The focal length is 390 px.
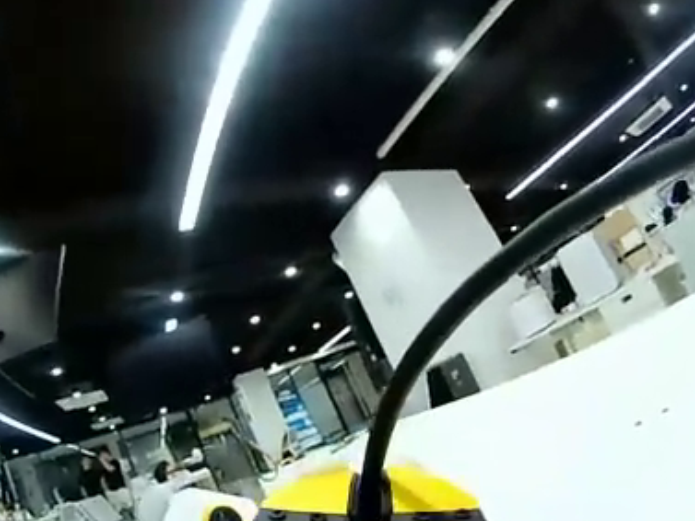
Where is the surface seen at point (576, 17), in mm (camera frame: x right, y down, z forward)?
(1985, -2219, 2528)

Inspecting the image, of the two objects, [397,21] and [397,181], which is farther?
[397,181]

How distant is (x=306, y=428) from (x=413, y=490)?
5163 millimetres

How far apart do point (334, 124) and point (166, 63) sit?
1409 mm

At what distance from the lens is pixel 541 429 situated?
0.505 m

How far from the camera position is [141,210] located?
2.789m

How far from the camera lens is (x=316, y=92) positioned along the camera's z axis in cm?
258.3

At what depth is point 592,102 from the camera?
3.810m

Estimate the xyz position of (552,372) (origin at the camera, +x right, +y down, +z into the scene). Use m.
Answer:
(0.519, 0.283, 0.864)

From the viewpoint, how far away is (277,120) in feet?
8.760

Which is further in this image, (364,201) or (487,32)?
(364,201)

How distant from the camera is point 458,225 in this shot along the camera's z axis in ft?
10.886

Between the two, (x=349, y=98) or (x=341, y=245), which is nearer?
(x=349, y=98)

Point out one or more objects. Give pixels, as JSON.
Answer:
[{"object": "cable", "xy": [375, 448]}]

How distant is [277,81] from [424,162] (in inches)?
79.18

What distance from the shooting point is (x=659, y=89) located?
144.90 inches

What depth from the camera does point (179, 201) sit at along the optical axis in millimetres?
2917

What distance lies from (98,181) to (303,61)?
165.3 centimetres
